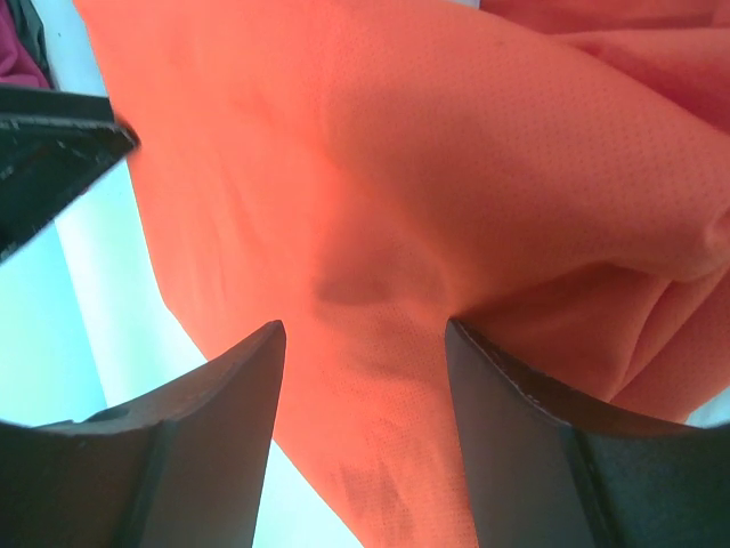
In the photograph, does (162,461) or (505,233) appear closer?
(162,461)

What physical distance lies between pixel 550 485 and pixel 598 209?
5.9 centimetres

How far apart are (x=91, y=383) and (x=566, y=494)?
83.4 centimetres

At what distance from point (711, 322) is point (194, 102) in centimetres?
19.0

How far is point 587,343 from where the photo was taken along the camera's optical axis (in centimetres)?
11.3

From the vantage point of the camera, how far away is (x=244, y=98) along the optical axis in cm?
16.3

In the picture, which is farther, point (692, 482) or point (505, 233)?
point (505, 233)

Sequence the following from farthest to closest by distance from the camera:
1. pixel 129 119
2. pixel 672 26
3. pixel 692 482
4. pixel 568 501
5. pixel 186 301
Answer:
pixel 186 301 → pixel 129 119 → pixel 672 26 → pixel 568 501 → pixel 692 482

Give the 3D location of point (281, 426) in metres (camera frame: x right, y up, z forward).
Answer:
(-0.043, -0.075, 0.211)

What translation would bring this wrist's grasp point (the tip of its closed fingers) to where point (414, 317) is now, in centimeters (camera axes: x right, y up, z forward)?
(1.6, 0.1, 0.3)

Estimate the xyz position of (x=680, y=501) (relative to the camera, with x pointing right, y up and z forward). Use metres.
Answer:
(0.030, -0.023, 0.043)

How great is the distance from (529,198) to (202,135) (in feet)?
0.475

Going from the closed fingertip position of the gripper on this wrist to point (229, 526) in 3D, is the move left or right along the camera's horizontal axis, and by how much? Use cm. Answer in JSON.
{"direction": "left", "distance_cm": 2.8}

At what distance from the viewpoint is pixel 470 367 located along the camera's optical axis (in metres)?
0.115

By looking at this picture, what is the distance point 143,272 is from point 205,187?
22.7 cm

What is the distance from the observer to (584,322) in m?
0.112

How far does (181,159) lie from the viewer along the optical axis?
206 millimetres

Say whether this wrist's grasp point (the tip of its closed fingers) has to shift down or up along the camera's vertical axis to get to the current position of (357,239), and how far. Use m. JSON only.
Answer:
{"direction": "up", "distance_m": 0.028}

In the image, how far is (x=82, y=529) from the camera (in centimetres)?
5.0

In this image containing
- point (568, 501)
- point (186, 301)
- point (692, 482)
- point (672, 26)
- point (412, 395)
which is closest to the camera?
point (692, 482)

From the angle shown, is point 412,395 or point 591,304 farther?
point 412,395

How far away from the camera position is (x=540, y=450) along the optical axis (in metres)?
0.068

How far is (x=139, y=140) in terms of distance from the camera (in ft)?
0.703

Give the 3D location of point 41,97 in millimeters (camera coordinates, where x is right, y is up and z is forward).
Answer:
(-140, 71, 187)

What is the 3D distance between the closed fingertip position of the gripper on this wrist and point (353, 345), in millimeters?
26

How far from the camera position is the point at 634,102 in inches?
3.59

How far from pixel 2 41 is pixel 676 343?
50.2 cm
